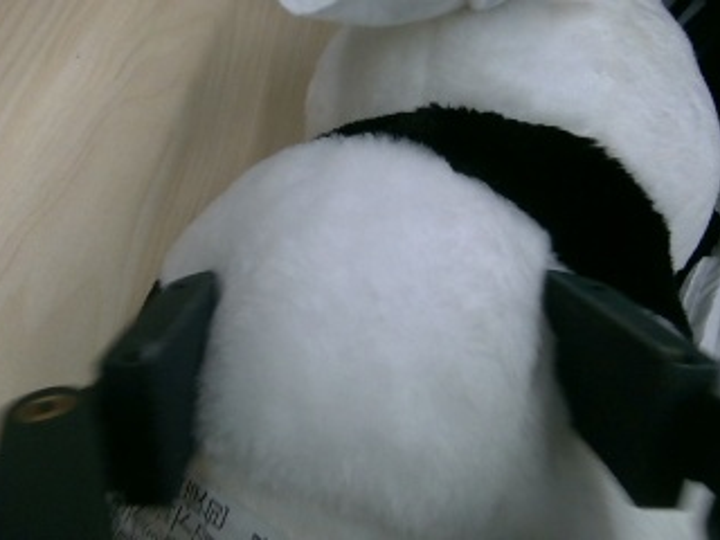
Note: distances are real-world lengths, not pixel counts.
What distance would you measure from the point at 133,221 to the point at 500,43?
0.14 meters

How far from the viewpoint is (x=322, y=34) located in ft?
0.81

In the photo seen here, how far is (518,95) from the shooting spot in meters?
0.11

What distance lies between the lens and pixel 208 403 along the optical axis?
82 millimetres

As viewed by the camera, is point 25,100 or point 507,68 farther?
point 25,100

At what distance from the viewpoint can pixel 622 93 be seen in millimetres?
110

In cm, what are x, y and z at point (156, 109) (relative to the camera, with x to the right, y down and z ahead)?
(-8.8, -6.9, 20.5)

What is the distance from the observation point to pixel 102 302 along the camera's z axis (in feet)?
0.56

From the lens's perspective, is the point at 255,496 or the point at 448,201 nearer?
the point at 255,496

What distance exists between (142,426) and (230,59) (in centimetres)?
20.1

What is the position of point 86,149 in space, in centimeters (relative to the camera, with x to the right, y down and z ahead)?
(-11.0, -4.9, 19.0)

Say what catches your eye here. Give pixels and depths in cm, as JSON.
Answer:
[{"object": "panda", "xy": [379, 338], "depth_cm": 8.2}]

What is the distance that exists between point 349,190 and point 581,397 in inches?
2.19

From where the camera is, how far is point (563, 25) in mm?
126

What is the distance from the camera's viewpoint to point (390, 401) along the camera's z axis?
7.9cm

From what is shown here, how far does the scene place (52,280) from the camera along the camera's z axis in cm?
17.0

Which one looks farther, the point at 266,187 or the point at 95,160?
the point at 95,160

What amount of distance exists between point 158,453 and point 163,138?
165 millimetres
